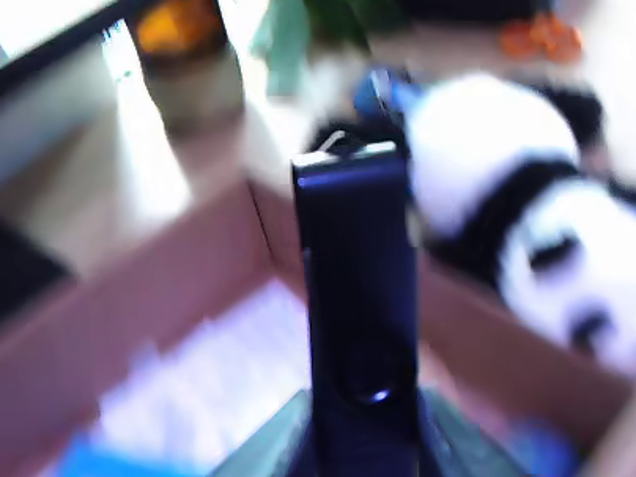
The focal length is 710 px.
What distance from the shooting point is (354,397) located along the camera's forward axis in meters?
0.118

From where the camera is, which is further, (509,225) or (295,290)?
(295,290)

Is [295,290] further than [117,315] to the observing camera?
Yes

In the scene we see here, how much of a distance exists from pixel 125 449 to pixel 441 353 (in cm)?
14.0

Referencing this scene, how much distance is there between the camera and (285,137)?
46.5 cm

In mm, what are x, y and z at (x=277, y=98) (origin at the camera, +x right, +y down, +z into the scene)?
(-28, -98, 502)

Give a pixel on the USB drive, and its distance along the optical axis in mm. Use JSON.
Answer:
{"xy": [359, 326], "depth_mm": 114}

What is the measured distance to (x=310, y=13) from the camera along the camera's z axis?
520mm

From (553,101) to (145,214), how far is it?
0.244 metres

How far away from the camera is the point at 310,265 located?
0.365 ft

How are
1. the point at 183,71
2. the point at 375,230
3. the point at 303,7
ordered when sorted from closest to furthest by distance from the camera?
the point at 375,230, the point at 183,71, the point at 303,7

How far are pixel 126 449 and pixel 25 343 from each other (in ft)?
0.204

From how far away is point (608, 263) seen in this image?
274 mm

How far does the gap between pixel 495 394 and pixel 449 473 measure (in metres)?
0.197

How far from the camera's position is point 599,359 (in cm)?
22.6

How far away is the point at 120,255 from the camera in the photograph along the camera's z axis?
0.976 ft

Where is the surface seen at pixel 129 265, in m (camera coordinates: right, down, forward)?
(-0.078, 0.011, 0.301)

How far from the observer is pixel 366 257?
0.363 feet
